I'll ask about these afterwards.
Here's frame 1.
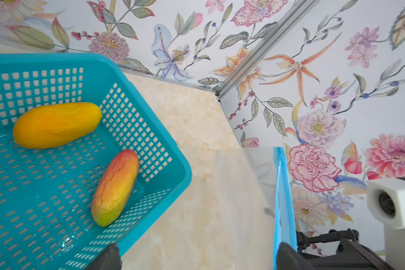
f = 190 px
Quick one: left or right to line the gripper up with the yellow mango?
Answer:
left
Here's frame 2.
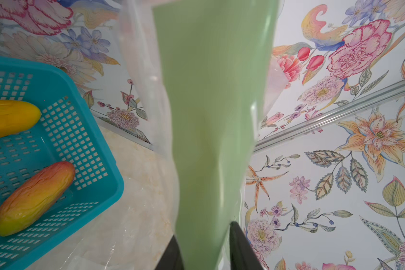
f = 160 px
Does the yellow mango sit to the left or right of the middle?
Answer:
left
